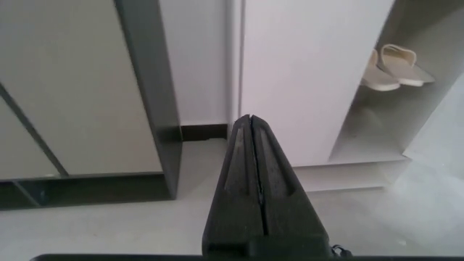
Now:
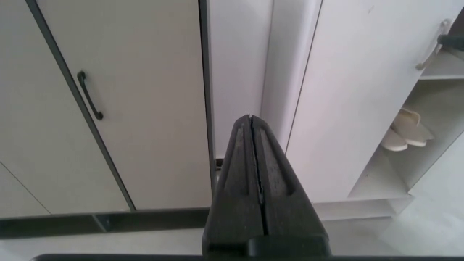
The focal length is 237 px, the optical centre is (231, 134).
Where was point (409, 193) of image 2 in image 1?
[405, 154]
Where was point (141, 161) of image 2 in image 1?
[52, 100]
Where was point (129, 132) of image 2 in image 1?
[20, 51]
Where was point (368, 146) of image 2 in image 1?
[348, 81]
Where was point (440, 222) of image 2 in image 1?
[441, 193]
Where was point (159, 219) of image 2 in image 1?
[106, 191]
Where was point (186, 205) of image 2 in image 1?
[130, 169]
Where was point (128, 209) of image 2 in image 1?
[58, 175]
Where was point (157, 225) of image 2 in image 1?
[103, 199]
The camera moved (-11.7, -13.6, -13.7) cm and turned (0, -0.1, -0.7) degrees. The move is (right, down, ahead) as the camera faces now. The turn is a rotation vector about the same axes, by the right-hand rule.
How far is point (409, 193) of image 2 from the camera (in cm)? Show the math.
In image 1: (405, 154)
Lens distortion: small
Without the rotation = (405, 154) rotated by (0, 0.1, 0.7) degrees = (405, 156)
Shift in y = 156 - 193 = -37 px
Pixels from centre = 156 - 134 = 22 px
Depth = (focal length * move down - pixels from centre * move ahead) / shift = (237 * (-13.6) - 22 * (-13.7)) / (-37) = (-3223.2 - (-301.4)) / (-37) = -2921.8 / (-37) = 79.0 cm
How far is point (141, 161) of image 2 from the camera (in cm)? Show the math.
In image 1: (52, 100)
Lens distortion: small
Without the rotation = (52, 100) rotated by (0, 0.1, 0.7) degrees = (53, 98)
Shift in x = 53 - 141 = -88 px
Pixels from centre = 53 - 231 = -178 px
Depth = (focal length * move right - pixels from centre * move ahead) / shift = (237 * (-11.7) - (-178) * (-13.7)) / (-88) = (-2772.9 - 2438.6) / (-88) = -5211.5 / (-88) = 59.2 cm
